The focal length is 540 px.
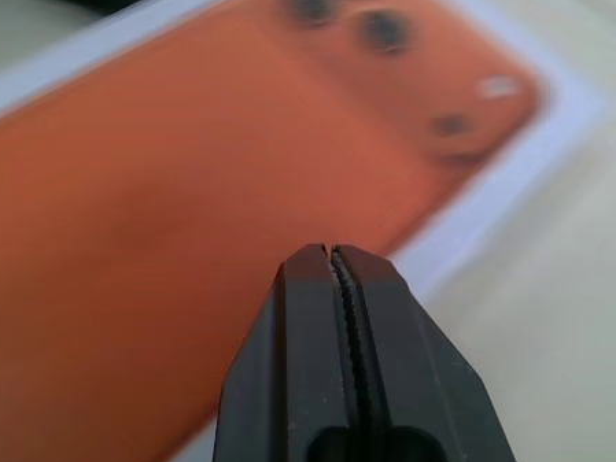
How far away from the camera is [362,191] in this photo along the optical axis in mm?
114

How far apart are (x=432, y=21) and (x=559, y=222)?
0.210ft

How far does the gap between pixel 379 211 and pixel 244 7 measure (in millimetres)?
61

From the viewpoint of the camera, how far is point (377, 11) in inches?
5.42

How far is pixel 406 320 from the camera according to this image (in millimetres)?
71

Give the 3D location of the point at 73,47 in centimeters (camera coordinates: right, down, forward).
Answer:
(-5.3, -4.1, 11.8)

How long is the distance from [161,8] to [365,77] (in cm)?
5.2

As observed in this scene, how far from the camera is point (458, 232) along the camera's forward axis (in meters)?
0.114

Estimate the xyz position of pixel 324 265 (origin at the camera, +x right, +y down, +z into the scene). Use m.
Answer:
(0.002, 0.005, 0.081)

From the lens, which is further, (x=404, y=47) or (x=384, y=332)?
(x=404, y=47)

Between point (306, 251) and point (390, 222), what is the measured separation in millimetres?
34

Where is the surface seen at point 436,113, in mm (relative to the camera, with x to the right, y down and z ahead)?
(30, -27, 126)

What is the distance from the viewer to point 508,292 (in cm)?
13.8

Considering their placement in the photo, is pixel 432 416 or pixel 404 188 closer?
pixel 432 416

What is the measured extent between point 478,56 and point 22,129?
106 millimetres

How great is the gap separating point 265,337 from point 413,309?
0.020 meters

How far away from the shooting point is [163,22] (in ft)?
0.408

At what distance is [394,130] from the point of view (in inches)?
4.83

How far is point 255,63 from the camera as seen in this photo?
124mm

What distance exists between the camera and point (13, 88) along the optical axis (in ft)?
0.360
